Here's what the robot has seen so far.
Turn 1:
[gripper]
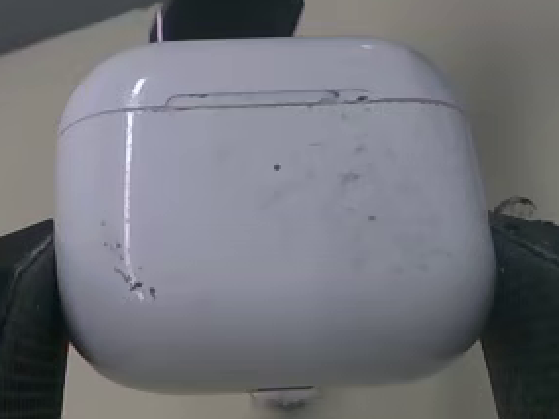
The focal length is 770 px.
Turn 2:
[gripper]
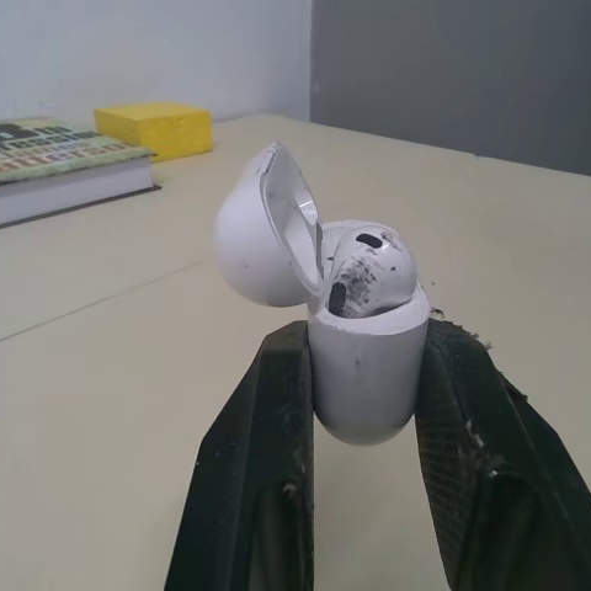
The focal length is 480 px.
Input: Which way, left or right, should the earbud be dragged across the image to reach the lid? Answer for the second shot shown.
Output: Left.
